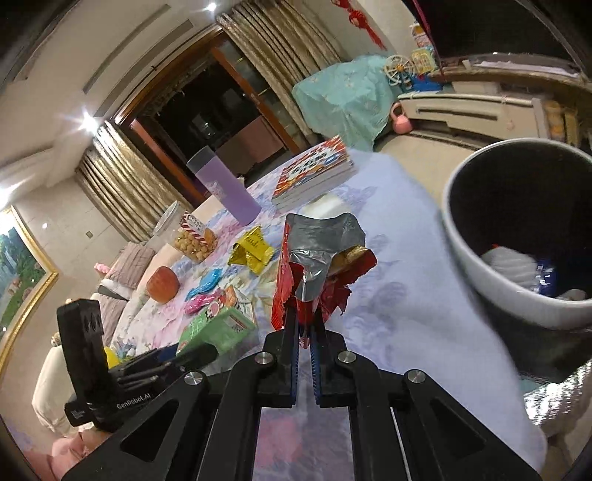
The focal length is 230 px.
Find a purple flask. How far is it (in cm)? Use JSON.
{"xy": [204, 164], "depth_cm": 40.6}
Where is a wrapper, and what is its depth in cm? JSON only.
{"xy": [323, 256], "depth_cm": 10.2}
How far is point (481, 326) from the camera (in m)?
0.10
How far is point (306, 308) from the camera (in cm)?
10.2
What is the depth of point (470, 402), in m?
0.08
